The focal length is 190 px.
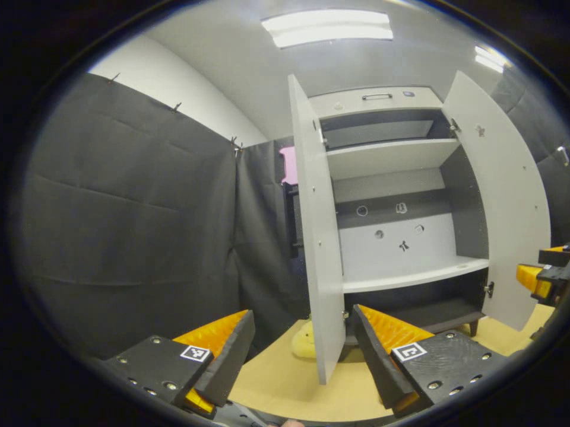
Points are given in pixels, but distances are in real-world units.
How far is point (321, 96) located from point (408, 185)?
1.839 feet

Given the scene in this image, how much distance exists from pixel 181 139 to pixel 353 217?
1118 mm

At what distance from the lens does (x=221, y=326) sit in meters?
0.112

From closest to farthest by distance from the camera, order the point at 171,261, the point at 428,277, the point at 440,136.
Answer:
the point at 428,277 → the point at 440,136 → the point at 171,261

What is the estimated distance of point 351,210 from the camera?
2.495 ft

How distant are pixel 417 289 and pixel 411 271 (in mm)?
86

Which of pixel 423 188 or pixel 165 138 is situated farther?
pixel 165 138

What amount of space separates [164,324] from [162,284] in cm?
23.0

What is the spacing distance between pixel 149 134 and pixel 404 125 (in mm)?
1237

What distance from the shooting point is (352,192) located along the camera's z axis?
77.3 centimetres

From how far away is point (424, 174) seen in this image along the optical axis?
2.083 ft

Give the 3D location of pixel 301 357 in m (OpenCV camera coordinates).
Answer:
(0.046, 0.585, 0.489)

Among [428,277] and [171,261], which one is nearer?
[428,277]

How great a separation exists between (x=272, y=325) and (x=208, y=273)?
0.494 metres

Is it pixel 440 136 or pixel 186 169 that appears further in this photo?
pixel 186 169

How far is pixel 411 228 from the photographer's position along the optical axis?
631 mm

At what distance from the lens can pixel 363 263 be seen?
693mm

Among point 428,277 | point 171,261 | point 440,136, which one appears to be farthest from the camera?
point 171,261

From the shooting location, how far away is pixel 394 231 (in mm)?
661

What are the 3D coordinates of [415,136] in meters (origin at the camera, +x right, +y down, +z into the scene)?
(0.554, -0.388, 0.615)

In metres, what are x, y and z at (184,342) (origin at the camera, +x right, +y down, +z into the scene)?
(-0.066, 0.091, 0.080)

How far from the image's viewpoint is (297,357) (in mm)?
492

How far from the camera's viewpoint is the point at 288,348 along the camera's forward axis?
1.886 ft
